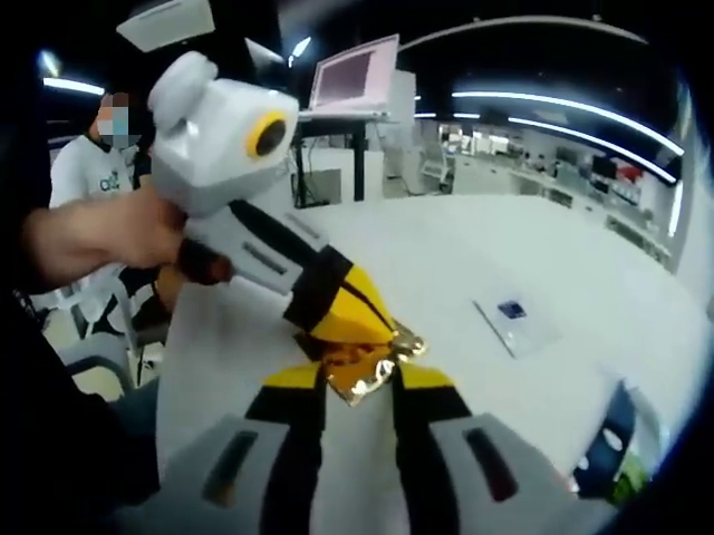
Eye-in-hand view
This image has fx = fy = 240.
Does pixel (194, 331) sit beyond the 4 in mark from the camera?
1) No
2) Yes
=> 2)
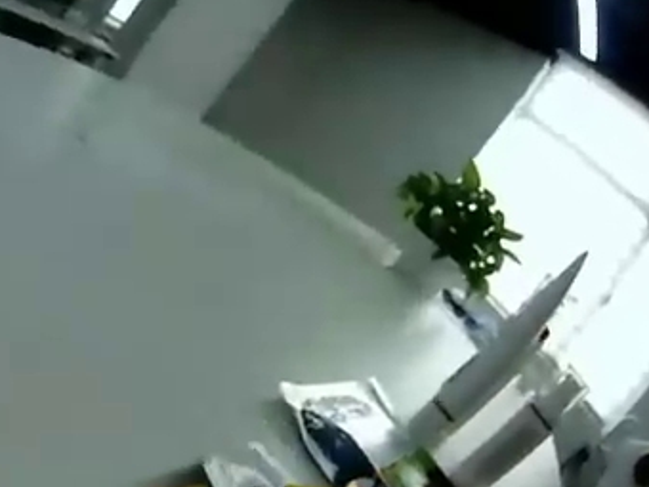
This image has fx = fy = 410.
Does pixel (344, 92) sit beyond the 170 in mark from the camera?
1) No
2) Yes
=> 1)
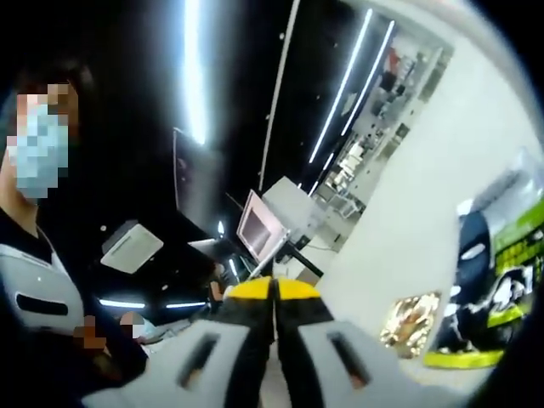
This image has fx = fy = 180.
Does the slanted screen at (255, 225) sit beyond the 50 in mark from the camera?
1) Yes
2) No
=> 2)
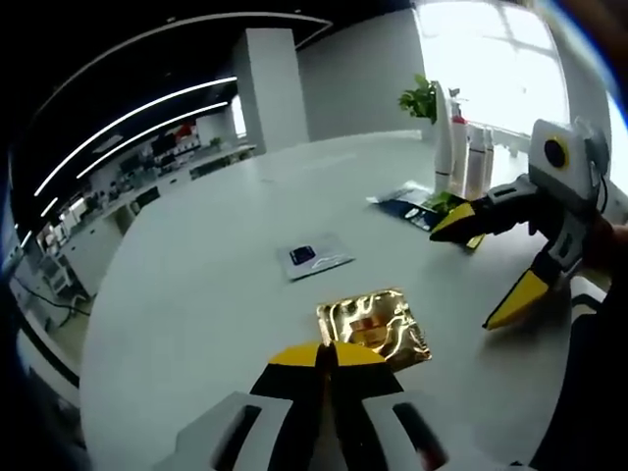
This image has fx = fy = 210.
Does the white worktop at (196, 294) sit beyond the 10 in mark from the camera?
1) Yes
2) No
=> 2)
